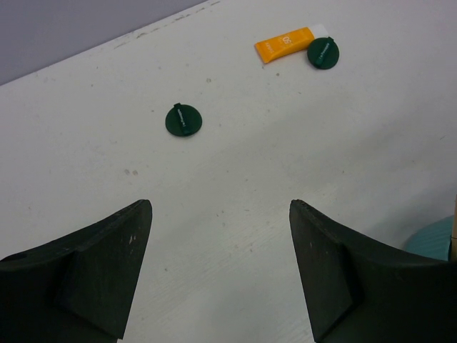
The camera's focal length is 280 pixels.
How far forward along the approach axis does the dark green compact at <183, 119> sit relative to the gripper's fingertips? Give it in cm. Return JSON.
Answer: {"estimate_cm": 22.4}
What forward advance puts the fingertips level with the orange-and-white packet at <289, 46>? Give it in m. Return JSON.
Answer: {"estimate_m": 0.353}
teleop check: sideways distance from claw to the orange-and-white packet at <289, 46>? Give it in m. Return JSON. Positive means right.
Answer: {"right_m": 0.100}
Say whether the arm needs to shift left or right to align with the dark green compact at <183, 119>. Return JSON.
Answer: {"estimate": "left"}
